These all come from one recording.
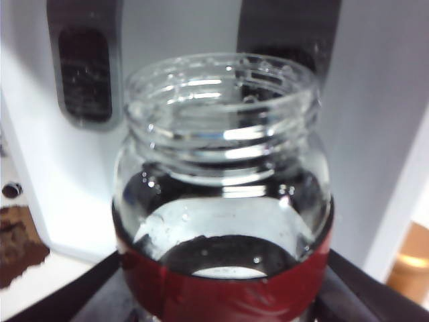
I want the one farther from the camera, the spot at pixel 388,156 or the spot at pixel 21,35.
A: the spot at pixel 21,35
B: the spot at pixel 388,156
A
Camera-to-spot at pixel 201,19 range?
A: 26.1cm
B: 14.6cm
B
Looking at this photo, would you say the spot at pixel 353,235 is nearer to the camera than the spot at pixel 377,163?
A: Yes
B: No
B
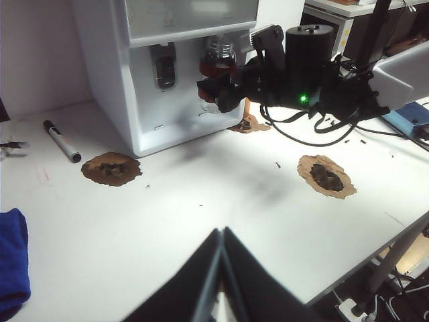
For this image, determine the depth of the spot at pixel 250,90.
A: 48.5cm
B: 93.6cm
A
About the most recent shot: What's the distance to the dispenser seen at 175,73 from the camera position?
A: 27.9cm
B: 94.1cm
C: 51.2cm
C
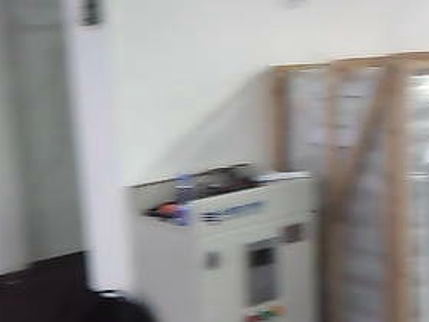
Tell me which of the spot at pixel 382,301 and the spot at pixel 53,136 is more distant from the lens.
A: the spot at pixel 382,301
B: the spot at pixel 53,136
B
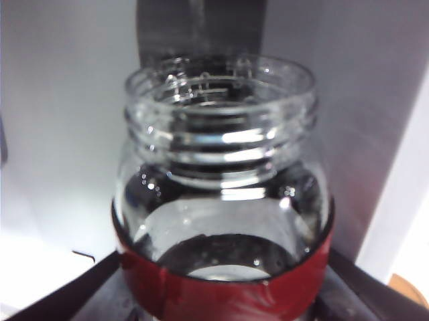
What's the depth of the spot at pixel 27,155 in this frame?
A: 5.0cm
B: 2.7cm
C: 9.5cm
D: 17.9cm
D
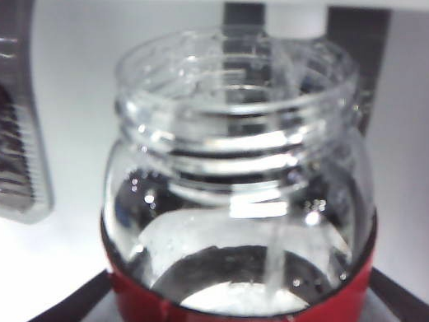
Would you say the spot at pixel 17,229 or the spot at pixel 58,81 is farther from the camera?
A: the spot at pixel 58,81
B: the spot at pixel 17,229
B
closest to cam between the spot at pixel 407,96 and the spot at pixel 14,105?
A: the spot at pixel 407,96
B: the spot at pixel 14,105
A
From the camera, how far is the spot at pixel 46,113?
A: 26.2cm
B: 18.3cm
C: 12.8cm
C
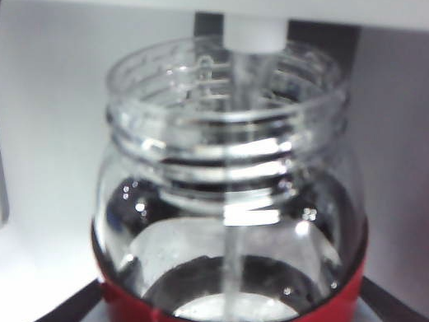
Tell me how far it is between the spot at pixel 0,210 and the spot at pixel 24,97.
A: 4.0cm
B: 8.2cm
A
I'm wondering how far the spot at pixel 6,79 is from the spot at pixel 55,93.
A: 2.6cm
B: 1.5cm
B
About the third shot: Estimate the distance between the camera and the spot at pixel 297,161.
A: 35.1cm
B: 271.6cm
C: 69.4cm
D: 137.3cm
B
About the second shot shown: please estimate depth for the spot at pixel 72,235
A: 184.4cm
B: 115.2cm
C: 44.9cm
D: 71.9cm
C
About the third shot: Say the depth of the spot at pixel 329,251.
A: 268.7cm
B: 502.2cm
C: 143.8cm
A
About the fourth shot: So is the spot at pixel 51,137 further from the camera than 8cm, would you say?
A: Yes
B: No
A
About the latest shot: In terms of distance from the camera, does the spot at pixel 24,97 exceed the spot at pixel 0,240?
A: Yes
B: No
B
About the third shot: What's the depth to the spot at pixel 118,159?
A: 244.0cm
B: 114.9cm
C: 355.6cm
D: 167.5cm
A
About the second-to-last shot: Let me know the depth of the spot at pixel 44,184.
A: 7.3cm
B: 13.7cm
B
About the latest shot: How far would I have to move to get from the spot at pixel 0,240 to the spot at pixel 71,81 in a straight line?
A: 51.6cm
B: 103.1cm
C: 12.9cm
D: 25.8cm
C
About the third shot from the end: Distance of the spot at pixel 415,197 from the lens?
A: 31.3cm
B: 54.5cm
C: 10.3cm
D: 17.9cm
C
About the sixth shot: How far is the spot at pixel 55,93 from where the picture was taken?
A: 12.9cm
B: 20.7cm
A
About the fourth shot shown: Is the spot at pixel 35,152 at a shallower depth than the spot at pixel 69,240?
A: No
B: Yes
B
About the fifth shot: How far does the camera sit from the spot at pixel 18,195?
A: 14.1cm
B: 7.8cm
A
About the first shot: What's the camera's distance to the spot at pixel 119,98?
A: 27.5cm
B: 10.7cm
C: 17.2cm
C
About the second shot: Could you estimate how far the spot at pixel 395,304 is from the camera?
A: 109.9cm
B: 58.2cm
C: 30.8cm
A
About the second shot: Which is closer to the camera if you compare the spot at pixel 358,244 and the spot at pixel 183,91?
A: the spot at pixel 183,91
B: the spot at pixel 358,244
B
